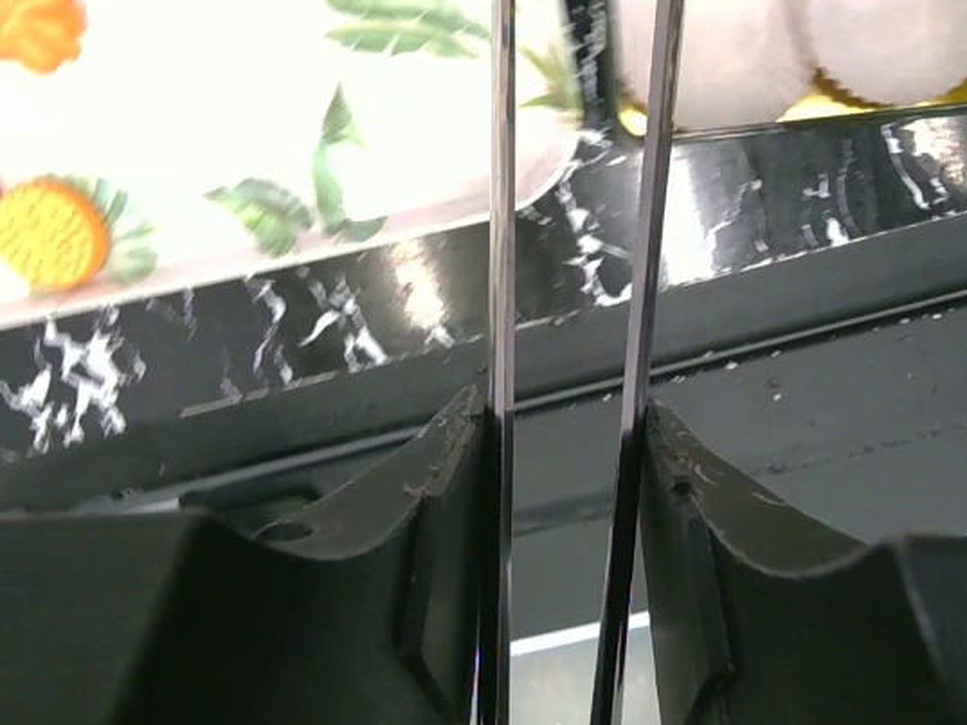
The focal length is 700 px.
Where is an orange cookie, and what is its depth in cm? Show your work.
Position in the image: (54, 231)
Edge pixels: (54, 179), (54, 288)
Size in the image = 288 - 179 = 109 px
Real size ≈ 5.0 cm
Distance from the camera = focal length * real size / size in the image = 700 * 5.0 / 109 = 32.1 cm
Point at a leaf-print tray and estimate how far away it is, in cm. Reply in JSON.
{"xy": [274, 99], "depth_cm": 30.7}
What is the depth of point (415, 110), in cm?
31.0
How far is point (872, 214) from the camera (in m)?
0.324
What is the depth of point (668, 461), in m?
0.103
